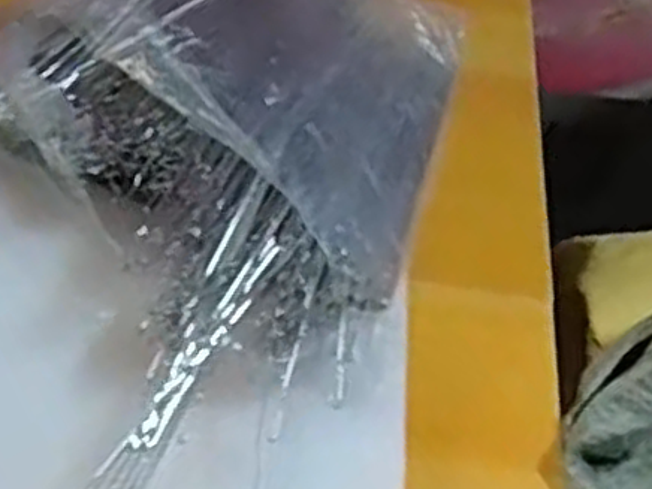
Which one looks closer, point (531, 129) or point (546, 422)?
point (546, 422)

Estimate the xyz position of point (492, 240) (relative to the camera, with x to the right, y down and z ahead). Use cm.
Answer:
(8.7, -0.2, 53.9)

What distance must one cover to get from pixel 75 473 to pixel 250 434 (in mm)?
76

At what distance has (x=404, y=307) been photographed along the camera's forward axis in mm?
493

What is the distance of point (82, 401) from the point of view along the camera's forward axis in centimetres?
43.8

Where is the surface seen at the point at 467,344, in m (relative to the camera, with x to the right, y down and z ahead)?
(0.069, 0.050, 0.503)

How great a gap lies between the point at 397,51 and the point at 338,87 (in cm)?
5.7

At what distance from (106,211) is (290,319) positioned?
0.104 metres

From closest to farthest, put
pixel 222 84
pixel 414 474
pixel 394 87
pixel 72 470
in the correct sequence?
1. pixel 72 470
2. pixel 414 474
3. pixel 222 84
4. pixel 394 87

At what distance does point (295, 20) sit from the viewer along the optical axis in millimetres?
574

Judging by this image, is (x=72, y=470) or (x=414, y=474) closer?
(x=72, y=470)

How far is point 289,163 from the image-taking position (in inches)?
19.94

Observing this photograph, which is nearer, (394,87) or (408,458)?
(408,458)

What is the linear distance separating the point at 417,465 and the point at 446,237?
130mm

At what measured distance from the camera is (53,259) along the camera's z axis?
495 millimetres

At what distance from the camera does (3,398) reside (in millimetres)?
453

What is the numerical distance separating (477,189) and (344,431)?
0.180 m

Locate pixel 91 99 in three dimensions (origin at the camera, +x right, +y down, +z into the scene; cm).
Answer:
(-12.3, -7.6, 51.5)

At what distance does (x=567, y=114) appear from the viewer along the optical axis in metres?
1.090

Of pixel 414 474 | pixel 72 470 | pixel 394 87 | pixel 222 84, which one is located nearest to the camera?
pixel 72 470

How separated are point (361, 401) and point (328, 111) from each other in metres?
0.166

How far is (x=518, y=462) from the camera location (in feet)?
1.537

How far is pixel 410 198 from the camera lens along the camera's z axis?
530 mm
